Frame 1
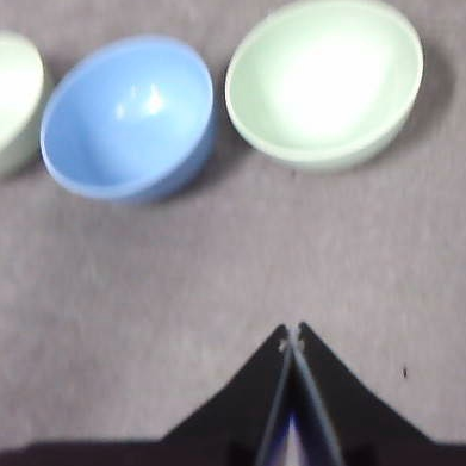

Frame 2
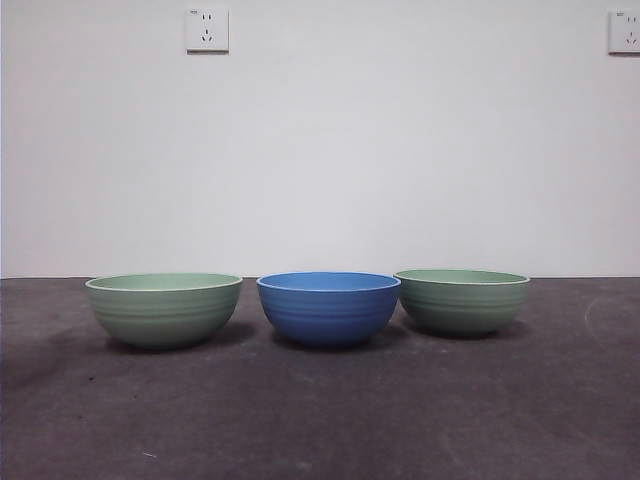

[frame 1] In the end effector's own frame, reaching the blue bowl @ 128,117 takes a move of 136 millimetres left, 1 millimetre up and 335 millimetres forward.
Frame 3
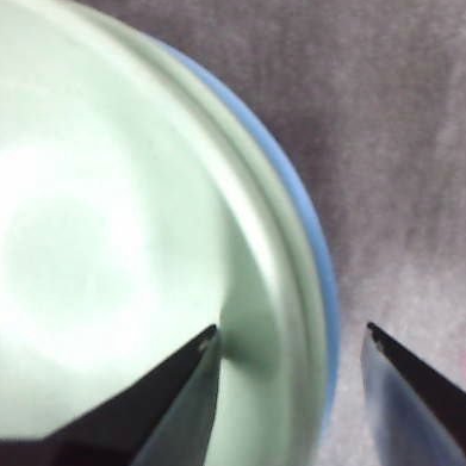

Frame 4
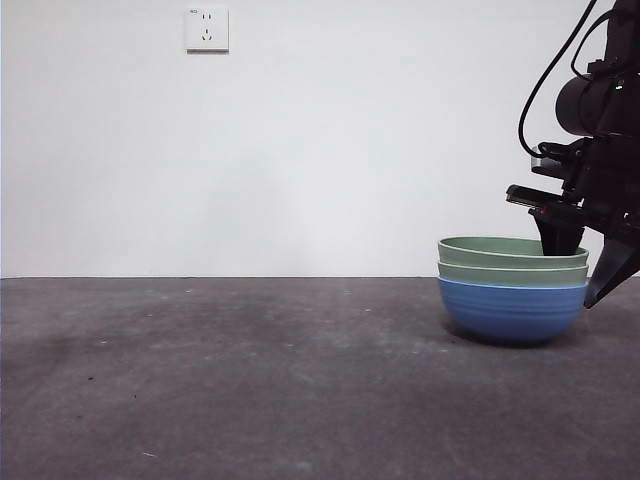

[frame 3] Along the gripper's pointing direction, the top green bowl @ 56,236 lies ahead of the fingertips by 13 millimetres.
